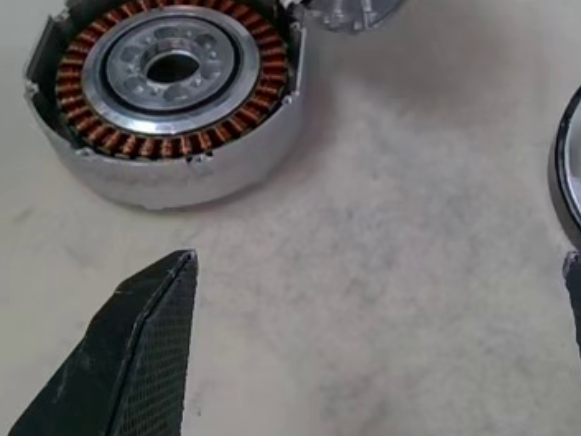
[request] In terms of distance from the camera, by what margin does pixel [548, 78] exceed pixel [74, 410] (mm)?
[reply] 152
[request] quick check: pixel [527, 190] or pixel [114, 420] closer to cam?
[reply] pixel [114, 420]
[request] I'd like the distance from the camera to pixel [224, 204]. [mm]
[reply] 201
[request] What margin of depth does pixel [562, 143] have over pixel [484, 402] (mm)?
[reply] 25
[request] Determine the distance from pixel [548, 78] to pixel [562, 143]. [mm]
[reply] 42
